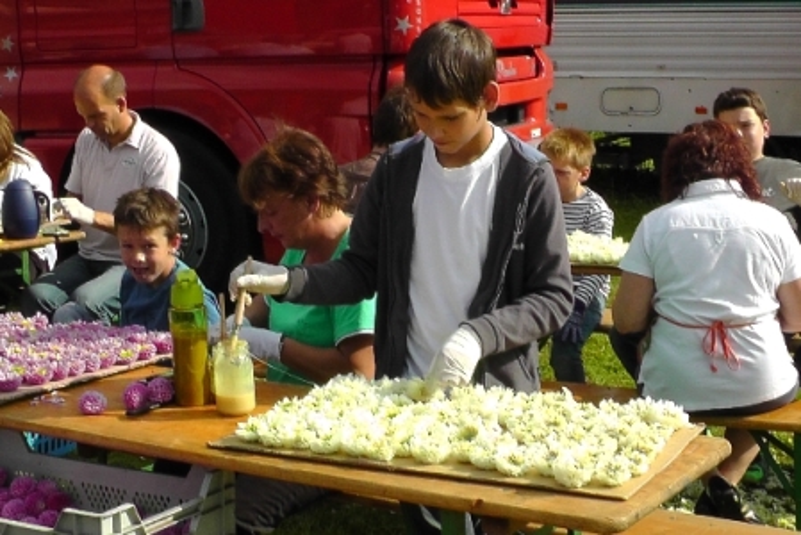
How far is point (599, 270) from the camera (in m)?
4.867
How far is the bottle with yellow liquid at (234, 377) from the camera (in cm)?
284.8
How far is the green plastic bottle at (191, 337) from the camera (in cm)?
295.7
